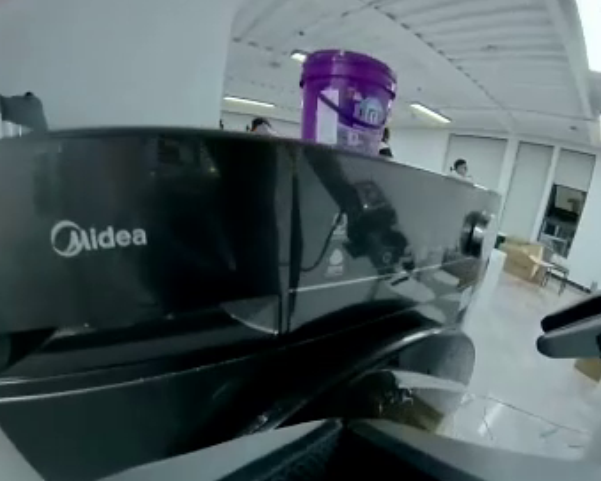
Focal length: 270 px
The depth at pixel (305, 323) is 18.7 centimetres.
Looking at pixel (490, 226) and pixel (146, 169), what sits nearer the lens is pixel (146, 169).
The 3D distance between pixel (279, 228) and pixel (523, 100) comes to 481.1 centimetres.
The front-to-back separation from pixel (279, 228) back to pixel (507, 389) is 109.3 centimetres.
The distance between the lens and pixel (461, 309) is 34.6 centimetres.
Seen from the camera, pixel (523, 100) lies at a depth of 304.1 centimetres.
The actual distance between pixel (146, 169) and pixel (490, 226) is close to 35.9 centimetres.
